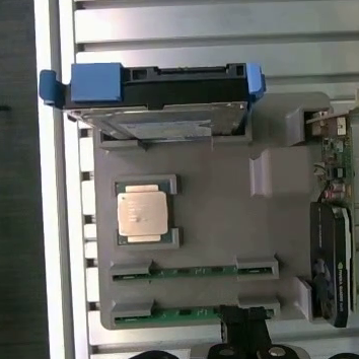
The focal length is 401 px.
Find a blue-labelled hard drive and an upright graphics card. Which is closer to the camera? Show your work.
Blue-labelled hard drive: pixel (153, 97), depth ≈ 21.5 cm
Upright graphics card: pixel (333, 230), depth ≈ 29.2 cm
Comparison: 21.5 < 29.2
Answer: blue-labelled hard drive
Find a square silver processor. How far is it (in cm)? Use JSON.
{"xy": [142, 211], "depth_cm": 34.6}
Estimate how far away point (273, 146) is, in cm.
36.5
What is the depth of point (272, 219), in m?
0.362
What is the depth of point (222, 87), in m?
0.215
